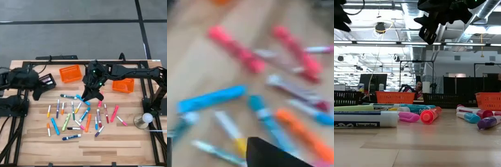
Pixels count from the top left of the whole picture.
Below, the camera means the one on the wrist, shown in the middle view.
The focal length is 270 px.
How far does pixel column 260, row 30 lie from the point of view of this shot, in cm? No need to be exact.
I'd estimate 57cm.
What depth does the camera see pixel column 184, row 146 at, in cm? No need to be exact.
Roughly 35cm from the viewpoint.
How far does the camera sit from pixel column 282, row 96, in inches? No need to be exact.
Depth: 19in.
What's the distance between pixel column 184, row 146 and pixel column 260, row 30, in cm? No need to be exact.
Close to 31cm.
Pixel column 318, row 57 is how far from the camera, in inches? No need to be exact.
About 24in from the camera.
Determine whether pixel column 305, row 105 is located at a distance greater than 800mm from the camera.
No
